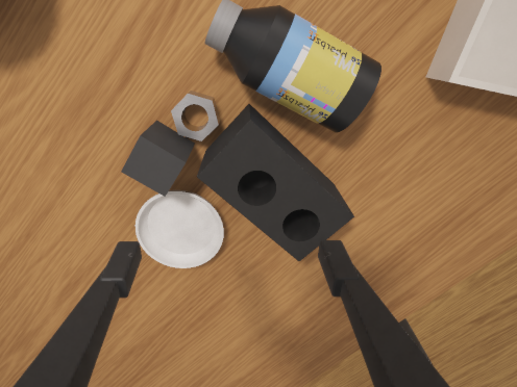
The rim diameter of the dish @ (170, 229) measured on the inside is 7.3 centimeters.
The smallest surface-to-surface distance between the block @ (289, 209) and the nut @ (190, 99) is 0.8 centimeters.
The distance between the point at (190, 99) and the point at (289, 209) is 10.8 centimeters.
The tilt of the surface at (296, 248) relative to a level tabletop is 0°.
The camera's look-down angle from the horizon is 66°.
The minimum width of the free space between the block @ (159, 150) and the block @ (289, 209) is 1.1 centimeters.
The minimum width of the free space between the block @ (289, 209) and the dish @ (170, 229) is 2.9 centimeters.
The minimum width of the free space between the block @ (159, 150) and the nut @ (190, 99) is 0.4 centimeters.
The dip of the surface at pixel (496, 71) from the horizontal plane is 0°.
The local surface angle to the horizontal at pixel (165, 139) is 90°.
